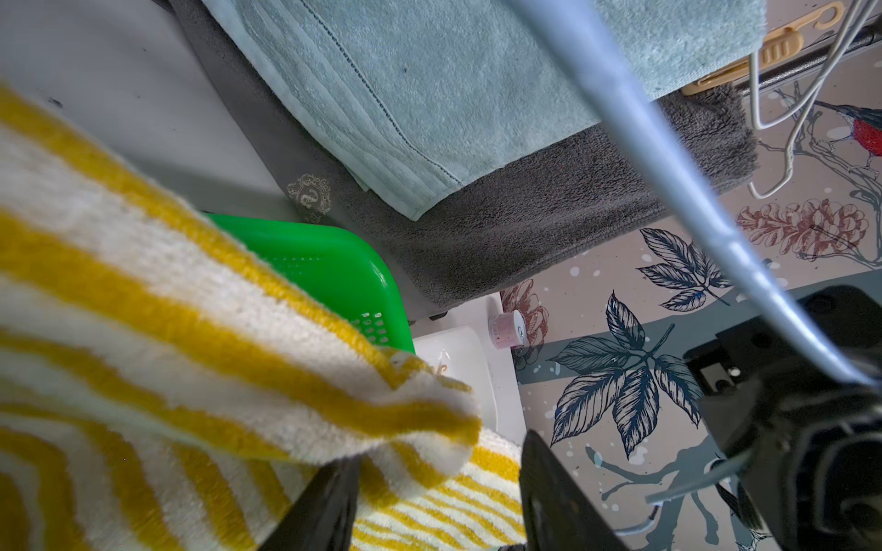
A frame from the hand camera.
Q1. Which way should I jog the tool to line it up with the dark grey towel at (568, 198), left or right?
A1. Right

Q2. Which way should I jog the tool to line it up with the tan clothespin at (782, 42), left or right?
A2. Right

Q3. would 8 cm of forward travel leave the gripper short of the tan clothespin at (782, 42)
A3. Yes

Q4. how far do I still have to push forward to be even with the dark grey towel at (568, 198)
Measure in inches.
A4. 8.1 in

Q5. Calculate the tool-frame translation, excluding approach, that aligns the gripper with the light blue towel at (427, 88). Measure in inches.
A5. Left by 0.3 in, up by 3.8 in

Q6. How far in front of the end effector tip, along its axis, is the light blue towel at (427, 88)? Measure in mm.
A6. 182 mm

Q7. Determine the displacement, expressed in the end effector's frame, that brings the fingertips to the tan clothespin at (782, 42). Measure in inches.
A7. Right by 8.2 in, up by 4.7 in, forward by 6.4 in

